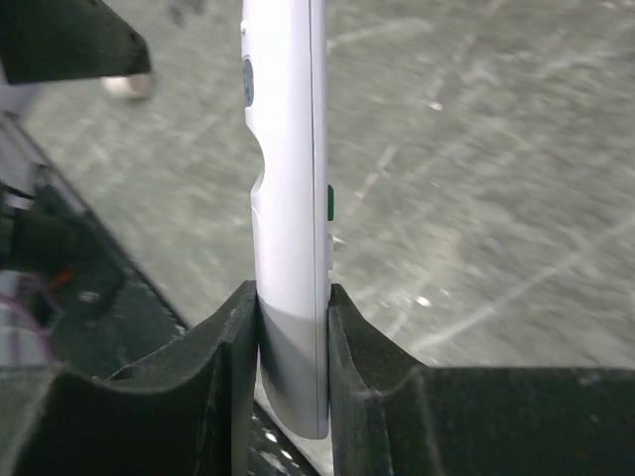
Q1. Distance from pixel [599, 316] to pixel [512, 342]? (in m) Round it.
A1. 0.05m

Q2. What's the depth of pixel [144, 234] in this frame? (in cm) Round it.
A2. 42cm

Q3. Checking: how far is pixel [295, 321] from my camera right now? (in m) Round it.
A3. 0.12m

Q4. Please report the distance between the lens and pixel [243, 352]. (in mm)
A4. 102mm

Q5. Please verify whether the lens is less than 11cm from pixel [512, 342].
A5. Nope

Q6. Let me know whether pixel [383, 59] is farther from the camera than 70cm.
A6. Nope

